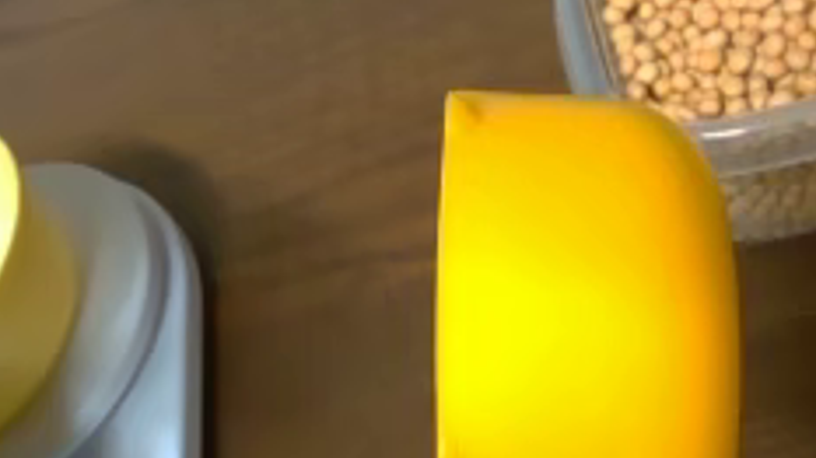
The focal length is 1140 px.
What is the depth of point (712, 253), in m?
0.11
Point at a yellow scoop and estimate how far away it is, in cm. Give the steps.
Location: (590, 309)
Endpoints: (439, 402), (737, 402)
Apparent span = 737 − 439 = 298 px
Real span ≈ 2.8 cm
Depth = focal length × real span ÷ apparent span = 1140 × 2.8 ÷ 298 = 10.7 cm
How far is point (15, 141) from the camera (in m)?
0.52
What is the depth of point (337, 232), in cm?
40.9
